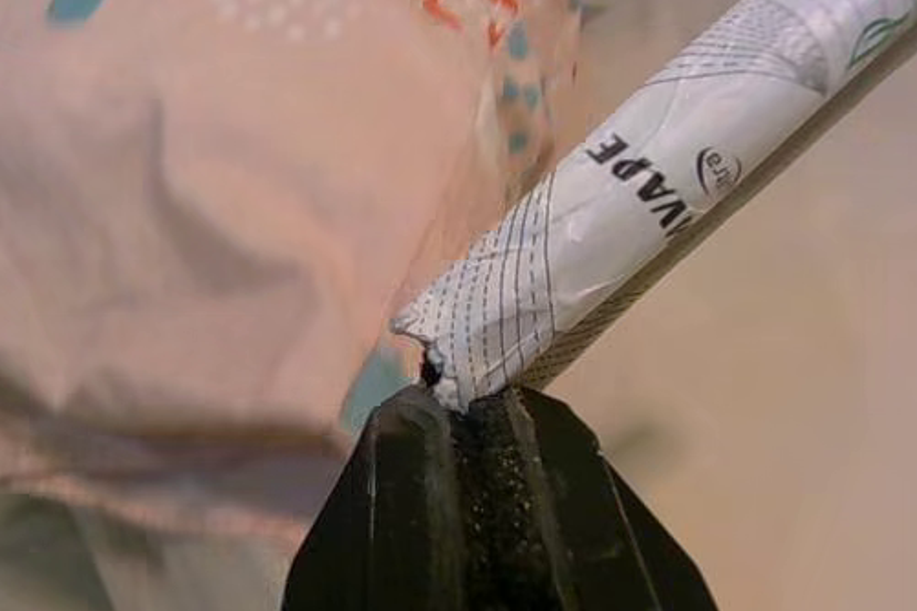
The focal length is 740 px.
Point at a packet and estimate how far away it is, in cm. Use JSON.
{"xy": [674, 183], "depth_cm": 8.6}
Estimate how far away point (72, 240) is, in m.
0.25
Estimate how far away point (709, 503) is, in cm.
25.8
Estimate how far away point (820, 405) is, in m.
0.29
